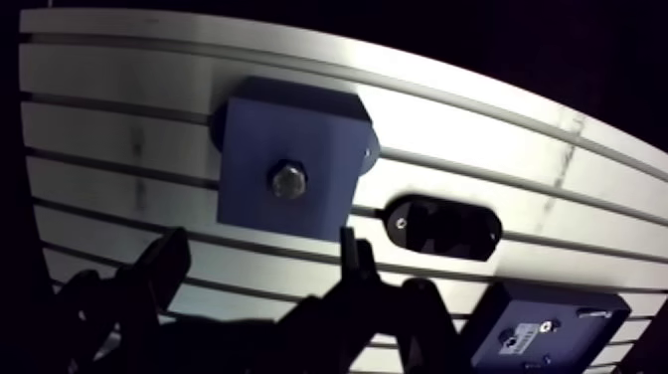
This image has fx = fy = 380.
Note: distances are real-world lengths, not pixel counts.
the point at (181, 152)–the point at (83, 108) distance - 9.2 cm.
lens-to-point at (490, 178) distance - 29.1 cm.
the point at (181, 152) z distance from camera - 26.8 cm.
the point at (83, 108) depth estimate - 24.7 cm.
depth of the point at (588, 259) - 33.2 cm.
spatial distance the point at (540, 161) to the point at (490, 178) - 4.7 cm.
